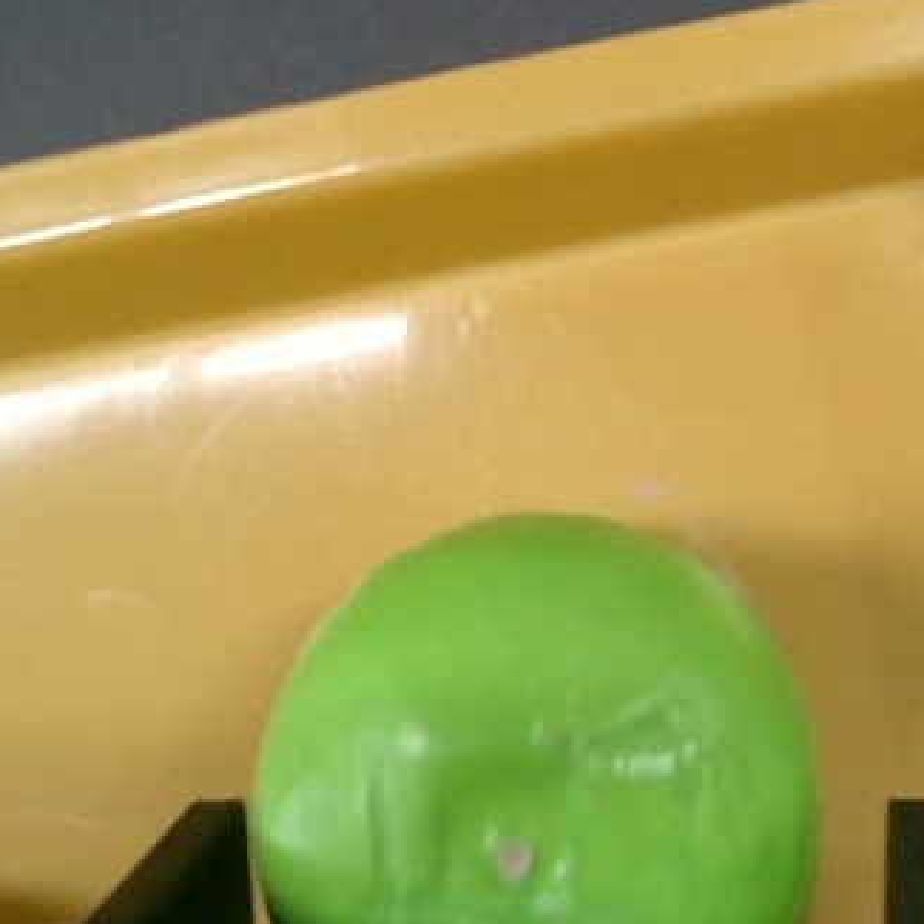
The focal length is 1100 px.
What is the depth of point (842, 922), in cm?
18.6
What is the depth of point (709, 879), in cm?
12.1
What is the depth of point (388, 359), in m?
0.189
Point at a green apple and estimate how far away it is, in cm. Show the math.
Location: (530, 806)
Edge pixels: (251, 808), (817, 808)
Size in pixels = 817 - 251 = 566 px
Real size ≈ 6.6 cm
Distance = focal length · real size / size in pixels = 1100 · 6.6 / 566 = 12.8 cm
